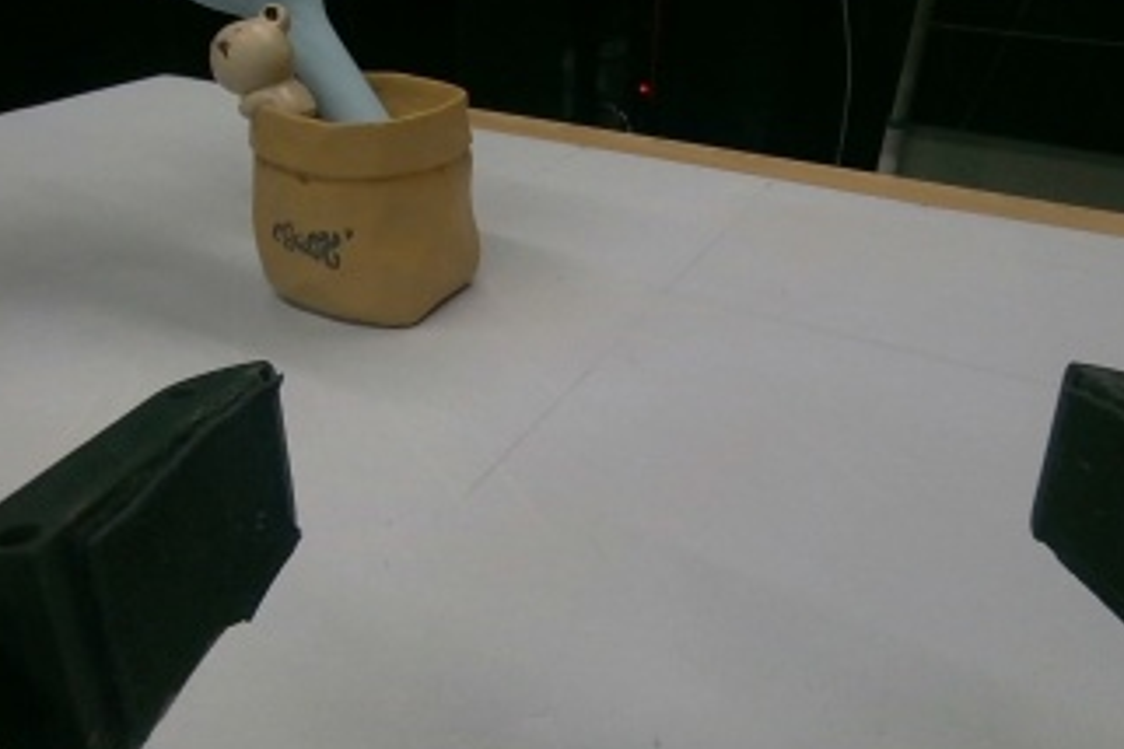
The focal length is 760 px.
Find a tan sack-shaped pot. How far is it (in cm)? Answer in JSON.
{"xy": [365, 211], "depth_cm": 25.7}
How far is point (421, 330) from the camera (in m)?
0.283
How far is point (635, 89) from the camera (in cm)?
191.5
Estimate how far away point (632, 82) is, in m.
1.918
